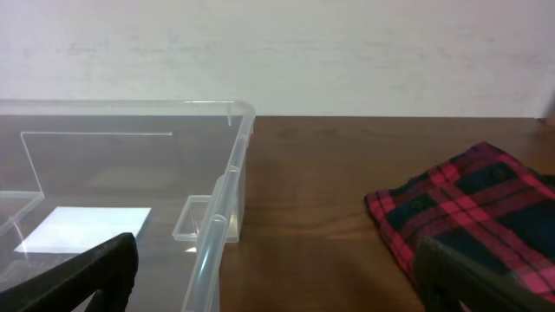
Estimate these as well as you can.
Question: Am I to the right of the container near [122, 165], meaning I should slide left?
Answer: Yes.

